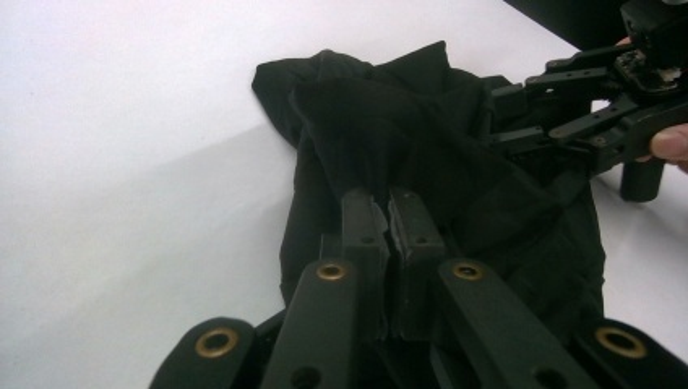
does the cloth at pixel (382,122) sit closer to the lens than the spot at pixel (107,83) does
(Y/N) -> Y.
